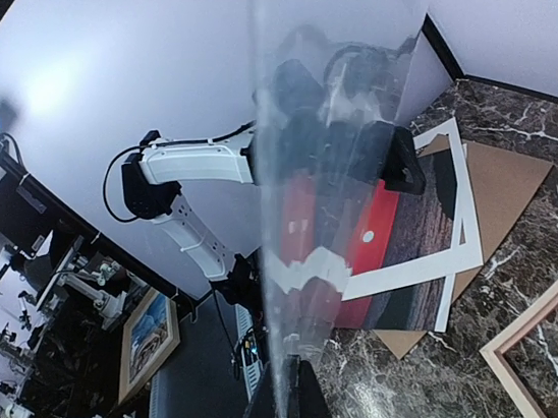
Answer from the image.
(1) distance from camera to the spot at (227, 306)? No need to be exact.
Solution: About 0.88 m.
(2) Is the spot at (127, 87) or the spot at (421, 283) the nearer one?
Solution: Closer: the spot at (421, 283)
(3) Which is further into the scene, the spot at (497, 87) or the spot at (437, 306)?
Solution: The spot at (497, 87).
